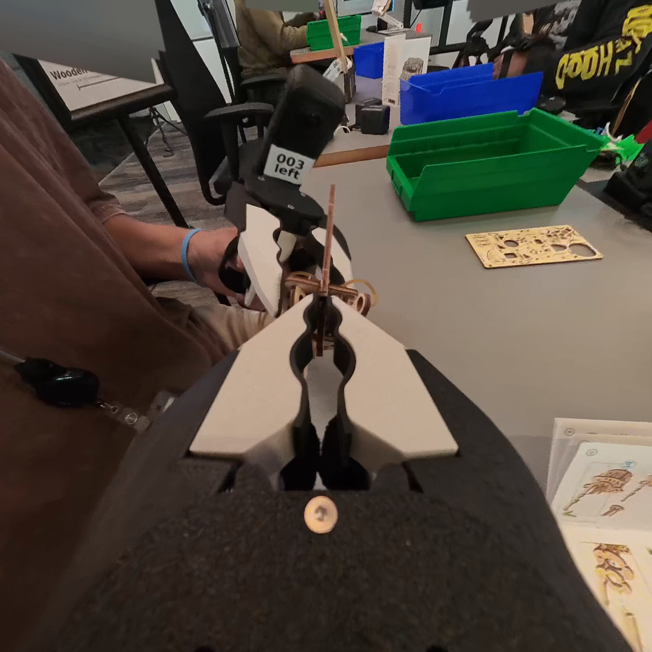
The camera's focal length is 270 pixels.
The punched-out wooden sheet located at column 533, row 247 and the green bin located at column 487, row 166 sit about 15 cm from each other.
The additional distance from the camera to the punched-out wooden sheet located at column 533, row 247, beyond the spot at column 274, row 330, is 32 cm.
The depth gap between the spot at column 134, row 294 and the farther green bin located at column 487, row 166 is 16 cm.
